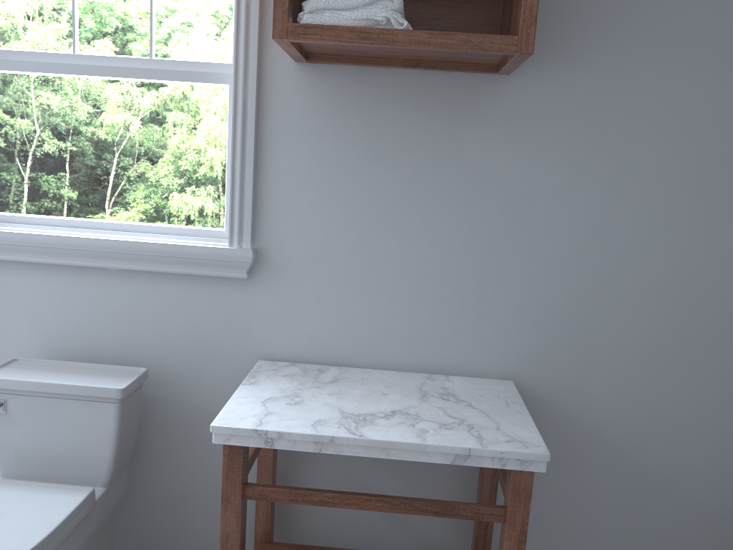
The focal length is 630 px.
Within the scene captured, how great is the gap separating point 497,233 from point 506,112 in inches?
14.4

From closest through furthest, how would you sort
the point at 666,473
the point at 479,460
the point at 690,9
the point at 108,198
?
the point at 479,460 → the point at 690,9 → the point at 666,473 → the point at 108,198

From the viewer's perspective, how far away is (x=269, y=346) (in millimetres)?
2086

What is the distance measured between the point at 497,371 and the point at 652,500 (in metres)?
0.68

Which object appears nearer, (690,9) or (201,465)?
(690,9)

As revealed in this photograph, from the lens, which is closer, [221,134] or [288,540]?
[288,540]

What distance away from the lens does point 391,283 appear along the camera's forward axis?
2.03 metres

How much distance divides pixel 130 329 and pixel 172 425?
35 centimetres

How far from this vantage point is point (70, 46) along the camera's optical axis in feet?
43.3

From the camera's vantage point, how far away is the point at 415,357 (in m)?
2.06

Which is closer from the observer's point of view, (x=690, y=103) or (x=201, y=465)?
(x=690, y=103)

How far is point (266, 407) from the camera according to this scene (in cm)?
169

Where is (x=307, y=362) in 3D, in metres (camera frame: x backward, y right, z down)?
(-2.09, -0.19, 0.29)

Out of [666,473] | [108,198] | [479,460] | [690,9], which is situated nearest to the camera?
[479,460]

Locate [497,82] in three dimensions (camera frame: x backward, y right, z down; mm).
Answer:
(-1909, 393, -578)

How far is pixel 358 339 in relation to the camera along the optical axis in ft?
6.78

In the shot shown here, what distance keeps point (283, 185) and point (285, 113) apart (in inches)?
8.6

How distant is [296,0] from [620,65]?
3.17 feet

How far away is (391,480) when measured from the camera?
214 centimetres

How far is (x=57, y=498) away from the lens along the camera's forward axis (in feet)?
5.70

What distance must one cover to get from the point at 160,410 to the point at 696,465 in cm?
178

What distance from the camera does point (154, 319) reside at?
209 centimetres

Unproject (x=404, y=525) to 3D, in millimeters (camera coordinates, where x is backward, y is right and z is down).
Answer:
(-2164, 128, 853)
